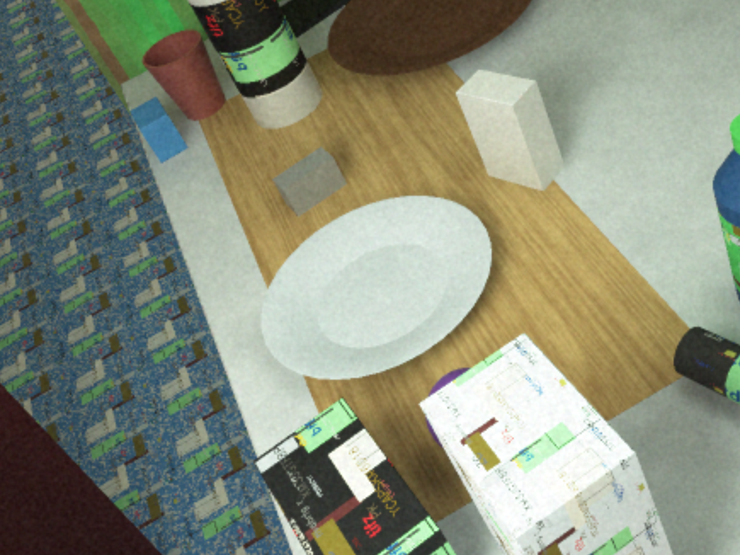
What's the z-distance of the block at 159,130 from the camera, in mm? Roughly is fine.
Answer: roughly 1086 millimeters
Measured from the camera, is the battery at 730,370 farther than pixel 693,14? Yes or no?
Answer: no
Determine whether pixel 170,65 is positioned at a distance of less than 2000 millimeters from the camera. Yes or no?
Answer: yes
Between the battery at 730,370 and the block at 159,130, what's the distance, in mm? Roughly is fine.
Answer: roughly 667 millimeters
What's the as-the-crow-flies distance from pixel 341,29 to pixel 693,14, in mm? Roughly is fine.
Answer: roughly 388 millimeters
